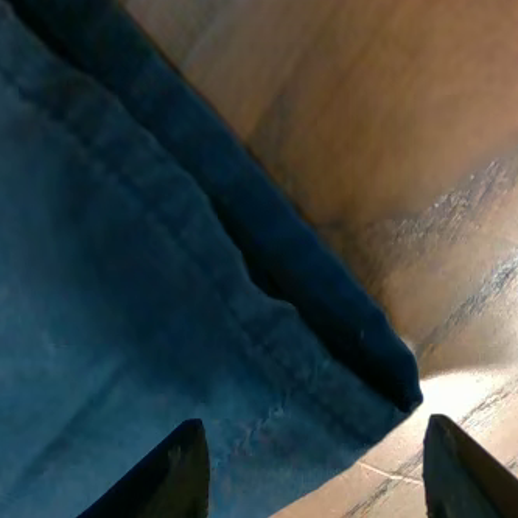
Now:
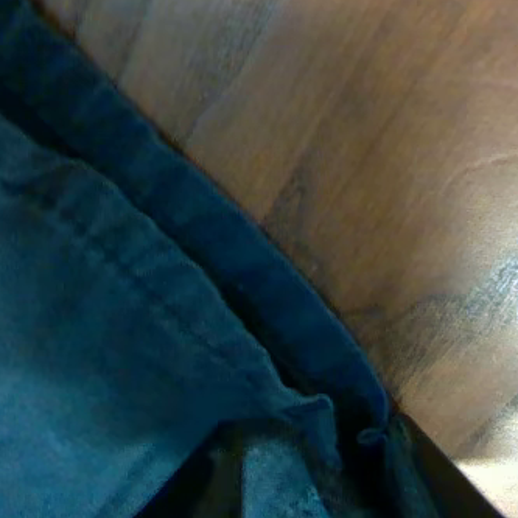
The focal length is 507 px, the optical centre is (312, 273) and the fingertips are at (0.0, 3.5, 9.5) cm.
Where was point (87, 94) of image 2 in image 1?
[99, 15]
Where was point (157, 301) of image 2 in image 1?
[153, 208]
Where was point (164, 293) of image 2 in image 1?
[159, 201]
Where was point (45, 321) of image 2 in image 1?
[47, 226]
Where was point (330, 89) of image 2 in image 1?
[312, 21]
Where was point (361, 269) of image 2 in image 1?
[330, 187]
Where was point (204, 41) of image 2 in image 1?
out of view
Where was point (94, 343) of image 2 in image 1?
[91, 247]
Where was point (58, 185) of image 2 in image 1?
[68, 98]
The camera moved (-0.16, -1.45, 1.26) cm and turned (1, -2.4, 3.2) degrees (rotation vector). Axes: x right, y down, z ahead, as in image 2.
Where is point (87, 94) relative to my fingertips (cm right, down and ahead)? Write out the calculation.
In image 1: (99, 15)
Lens distortion: small
With the camera's turn undone = (99, 15) rotated by (-1, 2.4, -3.2) degrees = (112, 42)
Parallax in y = 42 − 94 = -52 px
Pixels from centre = 42 − 273 = -231 px
Depth = (focal length × move down − pixels from centre × move ahead) / parallax = (507 × (-1.45) − (-231) × 1.26) / (-52) = (-735.15 − (-291.06)) / (-52) = -444.09 / (-52) = 8.5 cm
Right of the camera = (x − centre x) × depth / focal length = (87 − 312) × 8.5 / 507 = -3.8 cm
Down from the camera = (y − centre y) × depth / focal length = (94 − 273) × 8.5 / 507 = -3.0 cm
From the fingertips = (right, down, depth) − fingertips = (-3.8, -3.0, 8.5) − (0.0, 3.5, 9.5) = (-3.8, -6.5, -1.0) cm
Between the fingers? no
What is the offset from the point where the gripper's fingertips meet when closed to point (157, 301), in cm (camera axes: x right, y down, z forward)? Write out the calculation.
In image 1: (153, 208)
Lens distortion: small
With the camera's turn undone = (153, 208) rotated by (-1, 2.4, -3.2) degrees = (173, 226)
Parallax in y = 226 − 301 = -75 px
Pixels from centre = 226 − 273 = -47 px
Depth = (focal length × move down − pixels from centre × move ahead) / parallax = (507 × (-1.45) − (-47) × 1.26) / (-75) = (-735.15 − (-59.22)) / (-75) = -675.93 / (-75) = 9.0 cm
Right of the camera = (x − centre x) × depth / focal length = (157 − 312) × 9.0 / 507 = -2.8 cm
Down from the camera = (y − centre y) × depth / focal length = (301 − 273) × 9.0 / 507 = 0.5 cm
From the fingertips = (right, down, depth) − fingertips = (-2.8, 0.5, 9.0) − (0.0, 3.5, 9.5) = (-2.8, -3.0, -0.5) cm
Between the fingers? no
